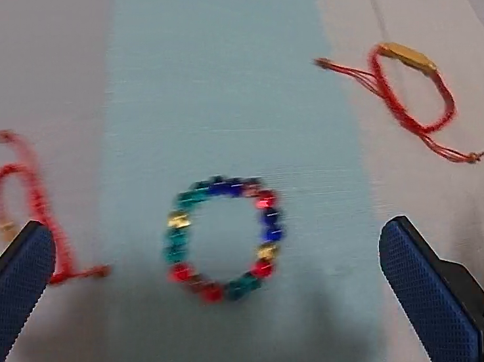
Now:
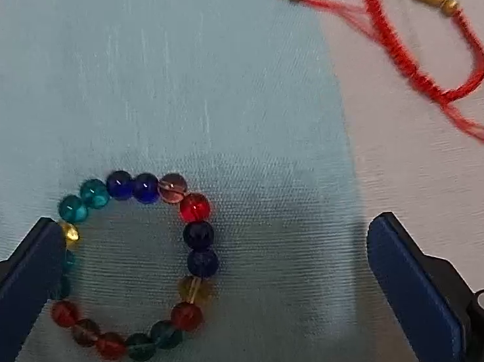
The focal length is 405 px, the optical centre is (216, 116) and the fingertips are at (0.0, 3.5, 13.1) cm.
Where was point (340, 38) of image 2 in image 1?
[353, 91]
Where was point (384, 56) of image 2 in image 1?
[383, 104]
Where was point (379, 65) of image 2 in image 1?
[380, 110]
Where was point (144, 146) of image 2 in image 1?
[228, 160]
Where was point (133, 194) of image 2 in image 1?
[225, 191]
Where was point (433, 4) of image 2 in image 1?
[417, 68]
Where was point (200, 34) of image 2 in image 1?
[261, 87]
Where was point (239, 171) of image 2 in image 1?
[293, 176]
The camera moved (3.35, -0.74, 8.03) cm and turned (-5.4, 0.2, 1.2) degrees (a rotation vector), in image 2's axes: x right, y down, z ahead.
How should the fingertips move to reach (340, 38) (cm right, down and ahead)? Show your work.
Match in image 1: (353, 91)
Lens distortion: too large to triangulate
Depth by eye ≈ 16.1 cm
Right of the camera ≈ 5.2 cm
Down from the camera ≈ -3.3 cm
From the fingertips = (right, down, depth) − fingertips = (5.2, -3.3, 16.1) − (0.0, 3.5, 13.1) = (5.2, -6.8, 3.0) cm
Between the fingers? no
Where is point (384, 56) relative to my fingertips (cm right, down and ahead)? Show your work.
Match in image 1: (383, 104)
Lens distortion: too large to triangulate
Depth by eye ≈ 15.8 cm
Right of the camera ≈ 7.0 cm
Down from the camera ≈ -2.5 cm
From the fingertips = (right, down, depth) − fingertips = (7.0, -2.5, 15.8) − (0.0, 3.5, 13.1) = (7.0, -6.0, 2.7) cm
Between the fingers? no
